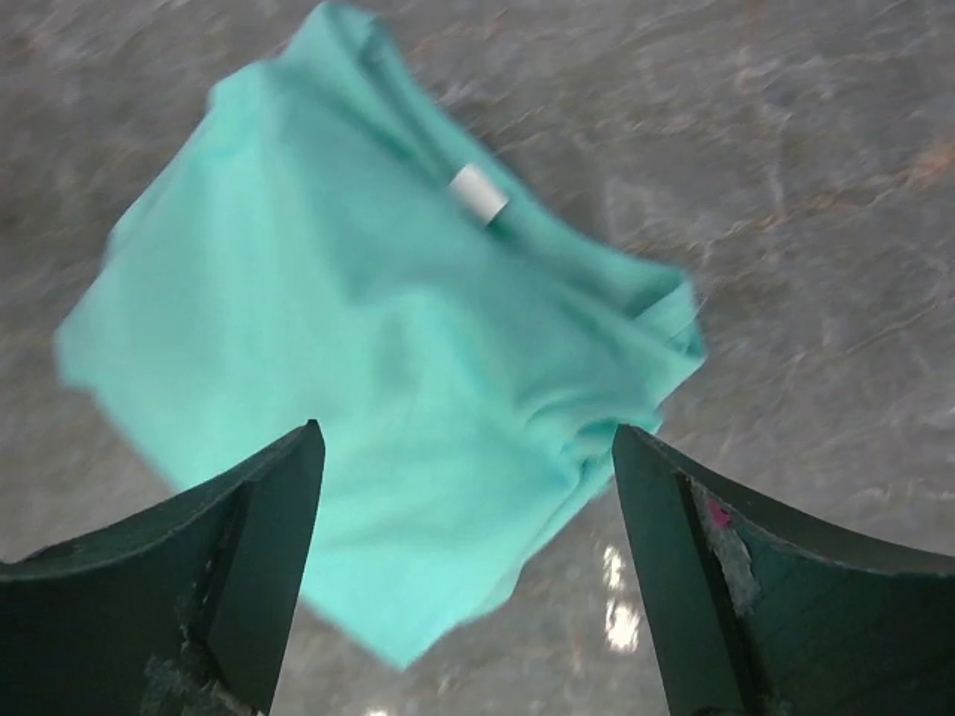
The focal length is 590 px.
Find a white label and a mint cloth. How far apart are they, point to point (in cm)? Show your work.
White label: at (472, 185), depth ≈ 24.1 cm
Mint cloth: at (300, 275), depth ≈ 22.3 cm
Difference across the image ≈ 7.7 cm
Depth difference = 24.1 − 22.3 = 1.8 cm
Straight-line distance = √(difference across the image² + depth difference²) = √(7.7² + 1.8²) = 7.9 cm
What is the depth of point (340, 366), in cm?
22.5
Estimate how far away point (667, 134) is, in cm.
24.7
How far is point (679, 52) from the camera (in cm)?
24.3
